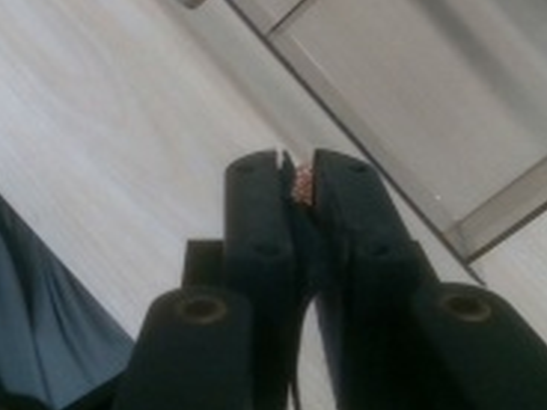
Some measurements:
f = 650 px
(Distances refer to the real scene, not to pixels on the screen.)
* **line length pixel (159, 242) to pixel (352, 355):** 19.1 centimetres
* **camera-to-pixel (444, 141) distance:** 24.0 centimetres
* **distance from pixel (423, 4) to pixel (10, 96):** 16.4 centimetres
* **pixel (10, 96) z-depth:** 25.4 centimetres
* **direct distance pixel (444, 141)–pixel (242, 75):** 7.8 centimetres
* **pixel (84, 129) camera distance:** 25.4 centimetres
